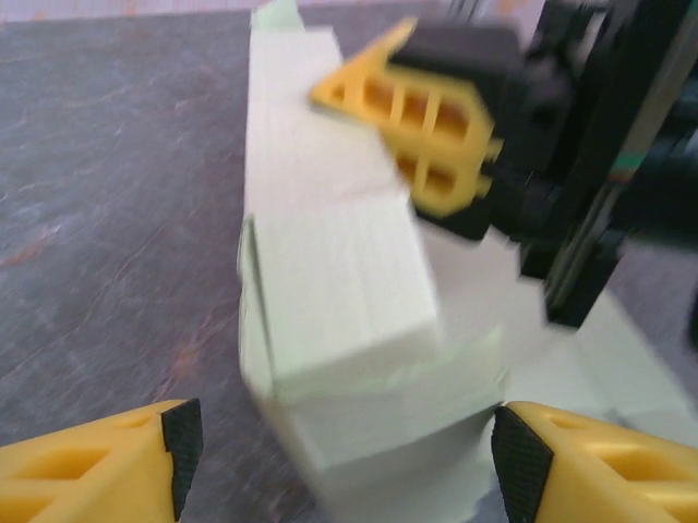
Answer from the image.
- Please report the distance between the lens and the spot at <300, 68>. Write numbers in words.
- sixteen centimetres
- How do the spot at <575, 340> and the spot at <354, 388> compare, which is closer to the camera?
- the spot at <354, 388>
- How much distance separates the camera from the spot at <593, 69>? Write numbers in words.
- ten centimetres
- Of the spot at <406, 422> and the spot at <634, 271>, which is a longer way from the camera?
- the spot at <634, 271>
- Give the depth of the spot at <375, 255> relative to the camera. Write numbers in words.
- nine centimetres
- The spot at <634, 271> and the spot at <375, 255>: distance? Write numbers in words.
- twenty-nine centimetres
